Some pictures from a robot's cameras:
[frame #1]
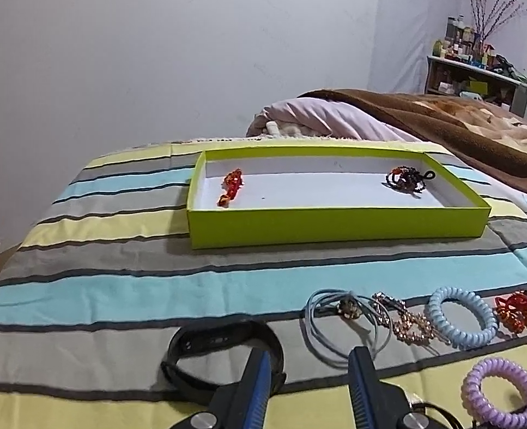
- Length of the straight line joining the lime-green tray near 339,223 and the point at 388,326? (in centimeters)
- 9.4 cm.
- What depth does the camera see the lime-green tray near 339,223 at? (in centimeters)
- 26.0 cm.
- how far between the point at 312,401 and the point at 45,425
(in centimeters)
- 15.2 cm.
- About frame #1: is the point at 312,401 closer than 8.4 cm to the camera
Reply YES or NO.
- NO.
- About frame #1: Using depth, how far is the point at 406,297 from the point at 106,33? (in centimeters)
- 124.7 cm.
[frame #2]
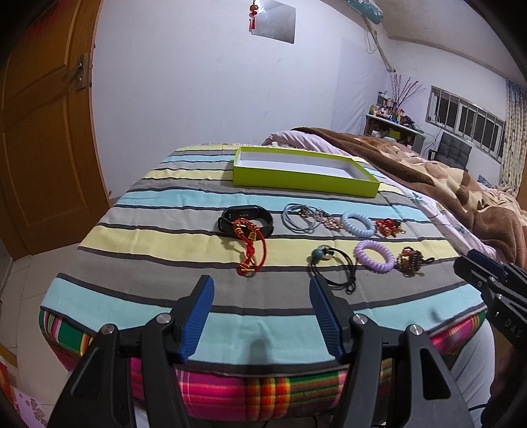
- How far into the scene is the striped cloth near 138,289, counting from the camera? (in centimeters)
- 15.6 cm.
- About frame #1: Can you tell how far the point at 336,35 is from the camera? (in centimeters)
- 155.7 cm.
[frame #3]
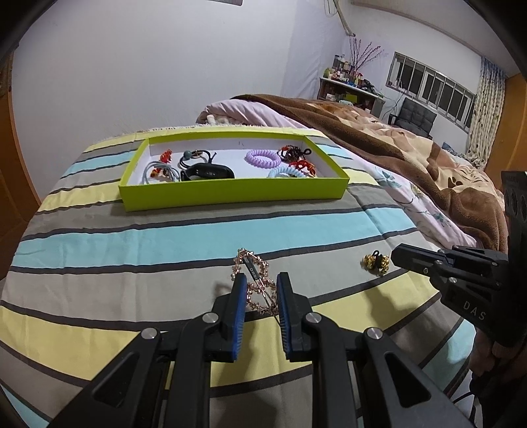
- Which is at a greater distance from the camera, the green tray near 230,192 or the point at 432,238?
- The point at 432,238.
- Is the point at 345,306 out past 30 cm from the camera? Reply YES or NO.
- NO.
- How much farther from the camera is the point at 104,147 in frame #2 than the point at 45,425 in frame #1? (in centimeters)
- 78.5 cm.
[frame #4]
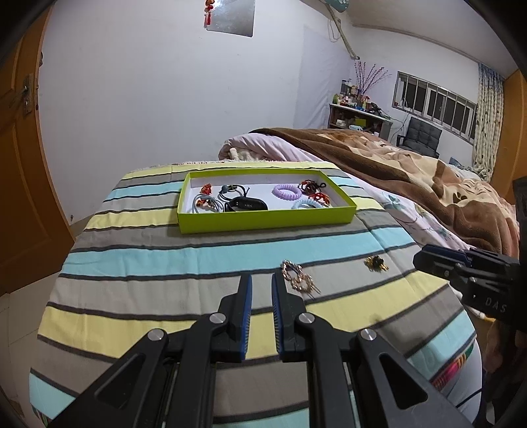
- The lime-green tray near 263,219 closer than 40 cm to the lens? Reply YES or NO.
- YES.
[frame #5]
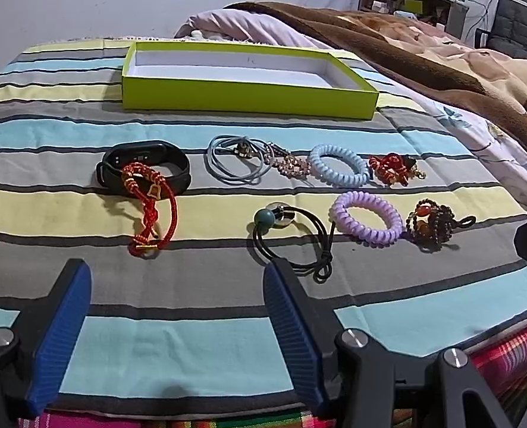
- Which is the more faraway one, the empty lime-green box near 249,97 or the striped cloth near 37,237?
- The empty lime-green box.
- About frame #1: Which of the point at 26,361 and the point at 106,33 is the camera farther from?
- The point at 106,33.
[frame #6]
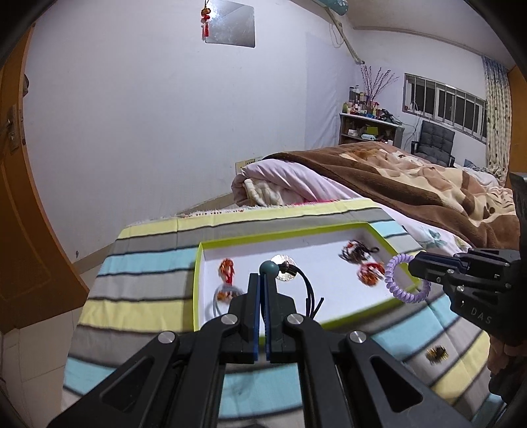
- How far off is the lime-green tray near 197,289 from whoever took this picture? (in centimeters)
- 21.1 cm.
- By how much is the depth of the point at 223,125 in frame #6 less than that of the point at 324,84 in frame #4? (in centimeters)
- 61.0 cm.
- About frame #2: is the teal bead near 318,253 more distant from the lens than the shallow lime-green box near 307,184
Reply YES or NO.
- NO.
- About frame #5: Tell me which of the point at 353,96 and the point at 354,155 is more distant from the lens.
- The point at 353,96.
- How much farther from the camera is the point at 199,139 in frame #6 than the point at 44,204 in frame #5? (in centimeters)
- 91.7 cm.
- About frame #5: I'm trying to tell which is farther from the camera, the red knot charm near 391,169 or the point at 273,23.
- The point at 273,23.
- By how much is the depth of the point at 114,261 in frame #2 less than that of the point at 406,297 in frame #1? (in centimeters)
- 3.7 cm.
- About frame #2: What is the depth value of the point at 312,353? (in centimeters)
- 12.3 cm.
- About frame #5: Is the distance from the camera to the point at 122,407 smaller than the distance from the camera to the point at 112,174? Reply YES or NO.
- YES.
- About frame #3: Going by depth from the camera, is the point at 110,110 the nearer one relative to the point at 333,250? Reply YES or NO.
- NO.
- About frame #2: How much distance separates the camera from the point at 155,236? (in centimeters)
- 21.7 cm.
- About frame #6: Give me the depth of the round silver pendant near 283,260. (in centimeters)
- 14.4 cm.
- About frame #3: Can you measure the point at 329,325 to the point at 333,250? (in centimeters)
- 13.7 cm.
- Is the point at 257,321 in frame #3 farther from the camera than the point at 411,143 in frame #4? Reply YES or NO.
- NO.
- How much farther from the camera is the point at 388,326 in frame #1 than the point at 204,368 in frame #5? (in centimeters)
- 4.2 cm.
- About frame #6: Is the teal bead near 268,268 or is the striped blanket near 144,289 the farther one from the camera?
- The striped blanket.
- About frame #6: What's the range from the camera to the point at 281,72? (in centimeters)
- 124.3 cm.
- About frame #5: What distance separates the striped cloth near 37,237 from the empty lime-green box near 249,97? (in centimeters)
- 23.9 cm.
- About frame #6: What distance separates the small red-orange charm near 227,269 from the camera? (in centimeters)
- 26.2 cm.
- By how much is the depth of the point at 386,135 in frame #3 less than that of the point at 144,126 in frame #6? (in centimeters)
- 15.8 cm.
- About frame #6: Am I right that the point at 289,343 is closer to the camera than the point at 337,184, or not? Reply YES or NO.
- YES.
